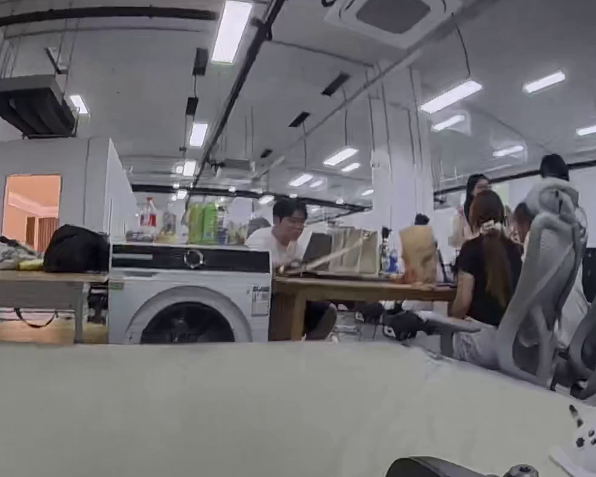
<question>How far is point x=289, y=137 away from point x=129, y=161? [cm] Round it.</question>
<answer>About 432 cm</answer>
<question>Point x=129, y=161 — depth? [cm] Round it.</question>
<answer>About 766 cm</answer>
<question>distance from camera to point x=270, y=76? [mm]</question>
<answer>About 7329 mm</answer>
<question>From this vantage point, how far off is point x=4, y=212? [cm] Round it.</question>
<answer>About 444 cm</answer>
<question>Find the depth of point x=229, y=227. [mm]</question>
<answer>About 1296 mm</answer>
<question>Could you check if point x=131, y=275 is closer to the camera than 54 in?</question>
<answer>Yes</answer>
